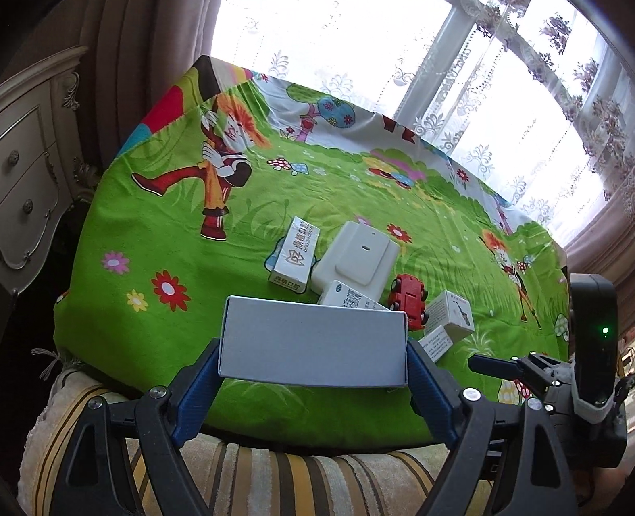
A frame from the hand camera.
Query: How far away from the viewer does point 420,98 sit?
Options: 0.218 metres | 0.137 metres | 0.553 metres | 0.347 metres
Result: 0.553 metres
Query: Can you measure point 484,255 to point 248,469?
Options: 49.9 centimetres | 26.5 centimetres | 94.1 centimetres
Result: 49.9 centimetres
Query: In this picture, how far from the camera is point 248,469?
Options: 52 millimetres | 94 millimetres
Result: 94 millimetres
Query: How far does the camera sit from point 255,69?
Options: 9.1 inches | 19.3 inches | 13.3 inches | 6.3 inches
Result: 19.3 inches
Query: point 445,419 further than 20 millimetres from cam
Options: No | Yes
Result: Yes
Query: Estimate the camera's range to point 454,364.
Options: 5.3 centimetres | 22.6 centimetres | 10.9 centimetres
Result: 22.6 centimetres
